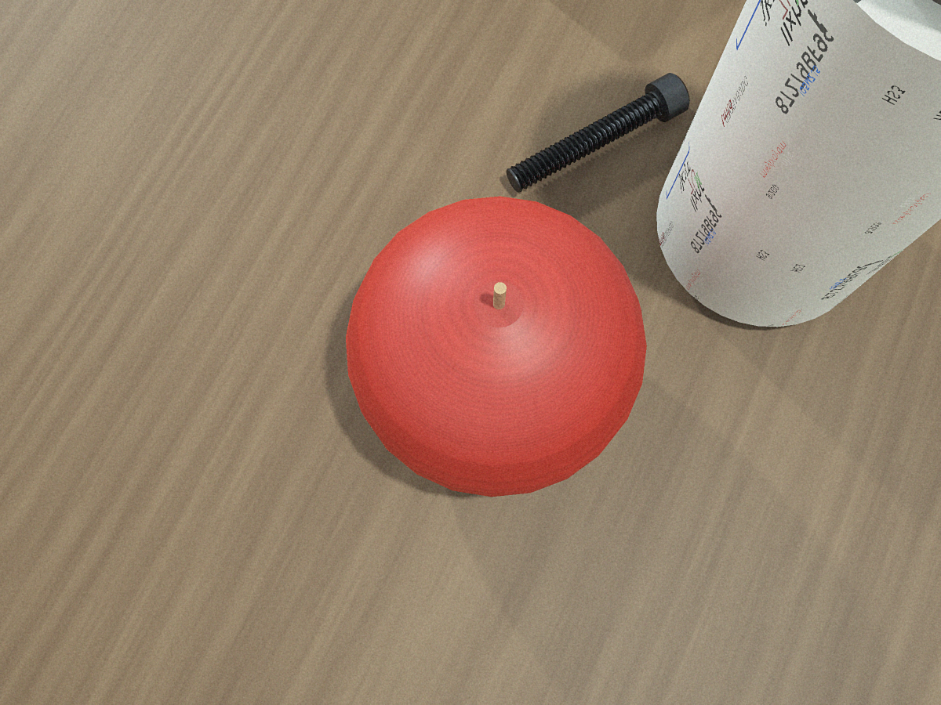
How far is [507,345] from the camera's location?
0.20 m

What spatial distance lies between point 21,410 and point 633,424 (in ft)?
0.56

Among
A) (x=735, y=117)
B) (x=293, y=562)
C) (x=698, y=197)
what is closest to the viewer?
(x=735, y=117)

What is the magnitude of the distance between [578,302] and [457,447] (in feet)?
0.13

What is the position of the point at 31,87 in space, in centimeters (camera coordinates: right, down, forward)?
(-13.5, -8.1, 28.7)

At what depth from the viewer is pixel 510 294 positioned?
19.8 cm

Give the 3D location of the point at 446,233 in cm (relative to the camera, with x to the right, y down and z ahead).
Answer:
(-0.5, -2.6, 20.8)

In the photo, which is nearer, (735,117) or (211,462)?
(735,117)

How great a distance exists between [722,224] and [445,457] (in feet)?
0.28

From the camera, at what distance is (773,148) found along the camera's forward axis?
184 millimetres

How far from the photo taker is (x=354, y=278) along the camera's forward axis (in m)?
0.27

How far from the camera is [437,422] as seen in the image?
0.660ft

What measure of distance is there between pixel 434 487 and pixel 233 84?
5.45 inches

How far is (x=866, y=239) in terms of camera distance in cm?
19.8

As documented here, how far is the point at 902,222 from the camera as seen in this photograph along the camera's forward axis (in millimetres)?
190

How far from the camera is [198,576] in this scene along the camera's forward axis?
0.815 ft

